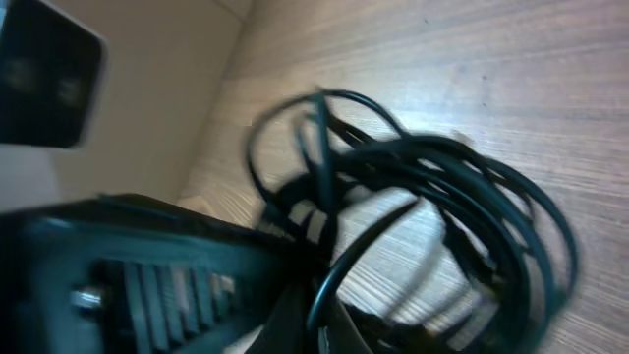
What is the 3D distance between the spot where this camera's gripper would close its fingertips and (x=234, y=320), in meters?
0.02

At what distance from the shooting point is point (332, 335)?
0.06m

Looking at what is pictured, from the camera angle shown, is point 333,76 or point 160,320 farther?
point 333,76

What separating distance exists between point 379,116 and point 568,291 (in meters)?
0.23

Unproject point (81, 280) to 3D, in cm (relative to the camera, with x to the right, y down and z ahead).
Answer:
(-6.1, 2.8, 8.3)

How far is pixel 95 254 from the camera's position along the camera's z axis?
0.276 ft

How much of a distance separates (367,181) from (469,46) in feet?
0.89

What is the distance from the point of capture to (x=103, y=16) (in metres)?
0.64

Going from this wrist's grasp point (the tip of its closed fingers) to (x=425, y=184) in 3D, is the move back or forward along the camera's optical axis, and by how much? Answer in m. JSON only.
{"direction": "forward", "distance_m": 0.023}

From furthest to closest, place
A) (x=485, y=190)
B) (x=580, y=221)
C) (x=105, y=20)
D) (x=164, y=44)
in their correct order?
(x=164, y=44) → (x=105, y=20) → (x=580, y=221) → (x=485, y=190)

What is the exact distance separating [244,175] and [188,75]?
0.34m

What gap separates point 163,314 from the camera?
0.299ft

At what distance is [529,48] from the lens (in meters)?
0.27

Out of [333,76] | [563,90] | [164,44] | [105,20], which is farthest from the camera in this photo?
[164,44]

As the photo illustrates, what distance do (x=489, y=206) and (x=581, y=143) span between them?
169 millimetres

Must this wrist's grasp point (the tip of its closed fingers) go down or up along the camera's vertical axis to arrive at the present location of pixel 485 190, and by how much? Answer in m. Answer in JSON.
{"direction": "up", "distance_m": 0.030}

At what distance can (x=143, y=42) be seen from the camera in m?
0.69

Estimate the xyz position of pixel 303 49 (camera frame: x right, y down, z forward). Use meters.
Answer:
(-0.014, -0.218, 0.548)

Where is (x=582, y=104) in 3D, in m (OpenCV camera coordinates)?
(0.197, -0.052, 0.229)

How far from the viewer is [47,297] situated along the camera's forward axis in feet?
0.27

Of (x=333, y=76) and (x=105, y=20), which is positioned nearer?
(x=333, y=76)

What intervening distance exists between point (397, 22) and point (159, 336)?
41.4 centimetres

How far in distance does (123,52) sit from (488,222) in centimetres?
76.8

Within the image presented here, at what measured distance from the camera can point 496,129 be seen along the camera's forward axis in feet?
0.89

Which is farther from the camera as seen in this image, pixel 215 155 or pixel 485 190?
pixel 215 155

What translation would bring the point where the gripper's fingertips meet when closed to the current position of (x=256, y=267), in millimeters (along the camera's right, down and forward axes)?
(-17, -7, 2)

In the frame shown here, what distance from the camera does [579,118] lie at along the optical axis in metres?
0.23
